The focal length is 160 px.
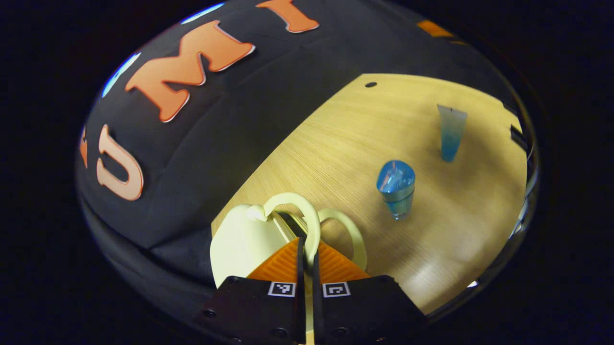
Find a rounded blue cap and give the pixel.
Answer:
(396,187)

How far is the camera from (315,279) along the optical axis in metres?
0.068

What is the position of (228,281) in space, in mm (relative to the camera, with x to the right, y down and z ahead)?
(-41, 64, 54)

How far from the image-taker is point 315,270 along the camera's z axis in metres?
0.078

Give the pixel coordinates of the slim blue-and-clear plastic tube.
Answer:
(450,132)

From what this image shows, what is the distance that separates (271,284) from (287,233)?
0.293 feet

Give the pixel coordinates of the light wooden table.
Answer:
[336,139]

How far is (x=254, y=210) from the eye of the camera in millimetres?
158

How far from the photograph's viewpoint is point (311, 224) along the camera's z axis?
0.375 ft

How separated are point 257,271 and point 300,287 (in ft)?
0.088

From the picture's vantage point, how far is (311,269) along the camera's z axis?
8.5cm

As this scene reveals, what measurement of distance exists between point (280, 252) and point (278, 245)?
0.134ft

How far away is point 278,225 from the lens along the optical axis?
6.02 inches

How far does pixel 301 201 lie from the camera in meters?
0.127

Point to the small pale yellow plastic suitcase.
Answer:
(244,239)

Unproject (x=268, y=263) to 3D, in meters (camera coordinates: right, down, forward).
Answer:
(-0.024, 0.063, 0.080)

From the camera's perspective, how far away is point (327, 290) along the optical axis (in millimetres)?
53

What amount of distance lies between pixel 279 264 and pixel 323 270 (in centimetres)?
2.8
